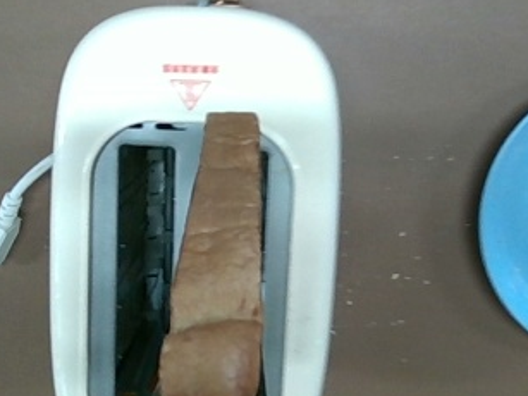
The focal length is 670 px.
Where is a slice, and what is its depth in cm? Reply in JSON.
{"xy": [221, 281], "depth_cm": 14.5}
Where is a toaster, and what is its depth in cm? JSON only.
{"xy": [305, 152], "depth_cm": 29.1}
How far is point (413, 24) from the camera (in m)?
0.44
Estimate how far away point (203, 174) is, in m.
0.19
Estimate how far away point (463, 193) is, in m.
0.45
